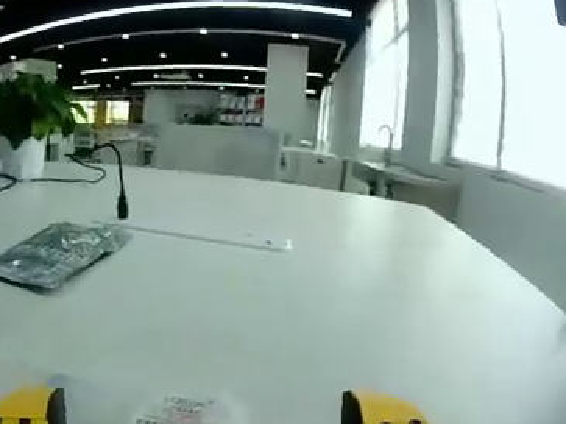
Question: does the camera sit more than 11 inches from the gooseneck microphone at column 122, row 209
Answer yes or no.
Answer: yes

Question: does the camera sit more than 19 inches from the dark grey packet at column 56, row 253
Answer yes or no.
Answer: no

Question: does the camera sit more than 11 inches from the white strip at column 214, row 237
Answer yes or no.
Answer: yes

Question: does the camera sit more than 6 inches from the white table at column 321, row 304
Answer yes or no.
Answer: yes

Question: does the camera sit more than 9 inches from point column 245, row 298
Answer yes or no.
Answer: yes

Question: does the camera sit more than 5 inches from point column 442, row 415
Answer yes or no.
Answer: yes

